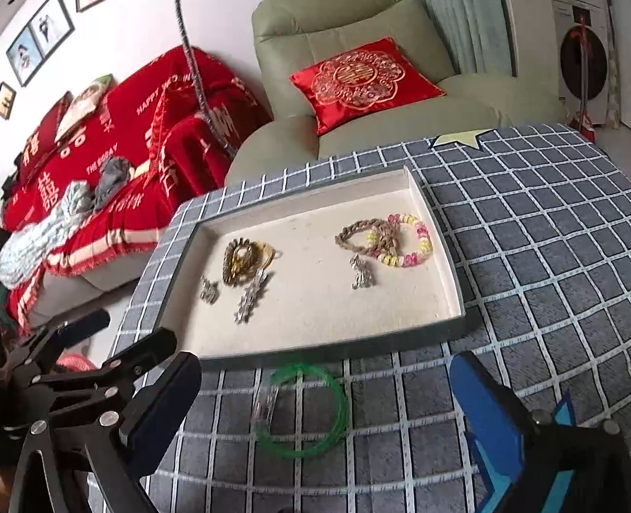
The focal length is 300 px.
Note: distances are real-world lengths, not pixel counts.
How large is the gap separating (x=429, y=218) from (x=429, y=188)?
3.41 inches

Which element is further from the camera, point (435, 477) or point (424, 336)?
point (424, 336)

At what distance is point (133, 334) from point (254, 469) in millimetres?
252

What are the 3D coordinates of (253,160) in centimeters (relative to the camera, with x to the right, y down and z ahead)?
(-16.0, -24.8, 72.9)

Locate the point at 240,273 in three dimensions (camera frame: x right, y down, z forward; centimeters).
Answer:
(-8.3, 1.8, 31.9)

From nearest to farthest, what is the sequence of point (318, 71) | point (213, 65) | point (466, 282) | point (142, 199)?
point (466, 282) → point (318, 71) → point (142, 199) → point (213, 65)

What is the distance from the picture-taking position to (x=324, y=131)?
83.4 centimetres

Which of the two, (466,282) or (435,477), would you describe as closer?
(435,477)

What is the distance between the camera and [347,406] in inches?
7.62

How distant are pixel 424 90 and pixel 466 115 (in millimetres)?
206

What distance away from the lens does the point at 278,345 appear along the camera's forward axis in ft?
0.82

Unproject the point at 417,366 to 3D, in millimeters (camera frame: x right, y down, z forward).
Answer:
(75, 81, 199)

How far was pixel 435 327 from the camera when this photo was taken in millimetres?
185

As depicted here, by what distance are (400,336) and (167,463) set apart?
237 millimetres

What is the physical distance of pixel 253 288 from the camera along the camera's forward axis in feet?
0.99

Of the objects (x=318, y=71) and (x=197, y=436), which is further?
(x=318, y=71)

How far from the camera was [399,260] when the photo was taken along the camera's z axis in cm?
26.0

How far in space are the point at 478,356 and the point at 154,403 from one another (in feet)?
0.67

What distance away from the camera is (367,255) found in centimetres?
28.3

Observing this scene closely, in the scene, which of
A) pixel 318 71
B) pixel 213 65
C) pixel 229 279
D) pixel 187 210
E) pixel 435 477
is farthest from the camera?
pixel 213 65

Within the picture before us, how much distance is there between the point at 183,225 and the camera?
47.7 centimetres

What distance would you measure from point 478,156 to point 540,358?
29.5 centimetres

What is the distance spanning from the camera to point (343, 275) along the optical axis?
11.00 inches
